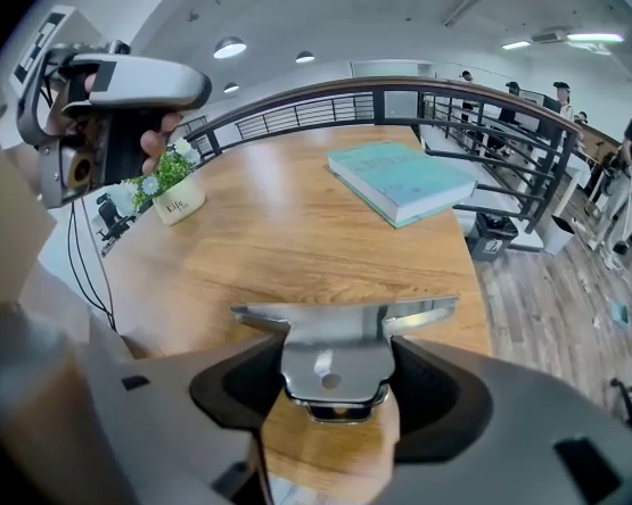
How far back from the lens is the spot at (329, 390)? 59 mm
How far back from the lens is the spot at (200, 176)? 601 mm
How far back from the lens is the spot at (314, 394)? 58 mm
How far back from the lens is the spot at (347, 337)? 81 mm
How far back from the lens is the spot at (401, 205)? 176 mm
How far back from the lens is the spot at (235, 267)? 211 mm
